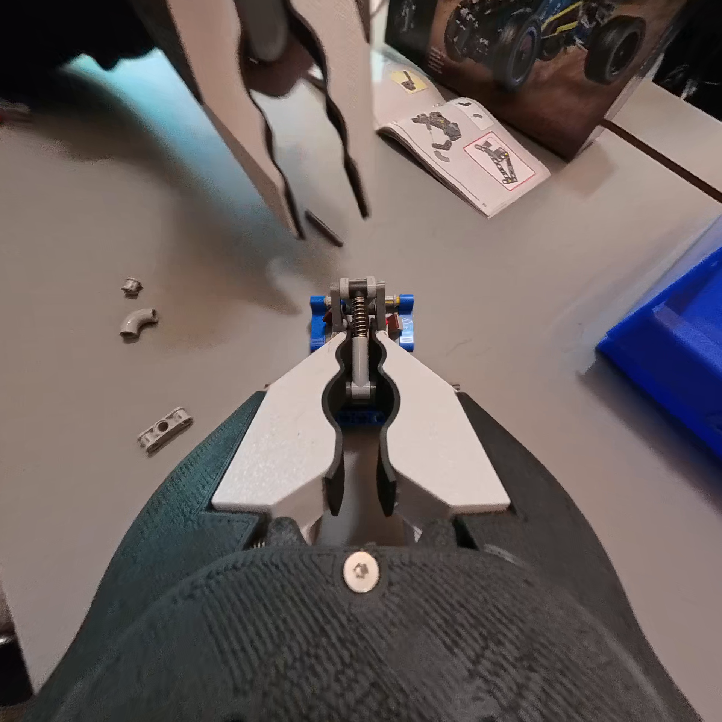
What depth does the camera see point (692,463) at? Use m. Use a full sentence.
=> The range from the camera to point (692,463) is 0.177 m.
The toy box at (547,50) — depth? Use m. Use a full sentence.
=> The range from the camera to the toy box at (547,50) is 0.258 m.
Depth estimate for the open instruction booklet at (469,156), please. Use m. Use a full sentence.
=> The camera is separated from the open instruction booklet at (469,156) by 0.273 m.
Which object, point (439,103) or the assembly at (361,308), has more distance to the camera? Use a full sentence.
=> In this photo, of point (439,103) and the assembly at (361,308), the more distant one is point (439,103).
